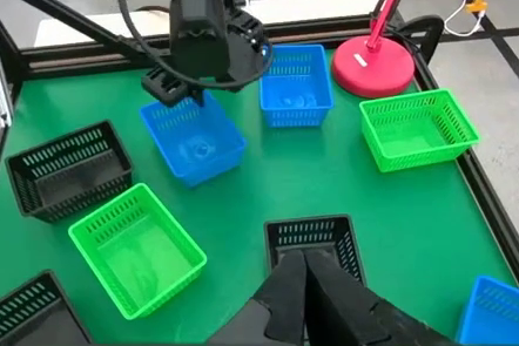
Question: Give me the width of the blue basket near <295, 82>, please. (in metres) Number only.
Answer: 0.126

Question: How far is the green basket near <143, 256> located from the black basket near <68, 174> (metres)? Number only.
Answer: 0.192

Question: If I'm looking through this camera, how far away is the green basket near <143, 256> (metres)? Number only.
Answer: 0.514

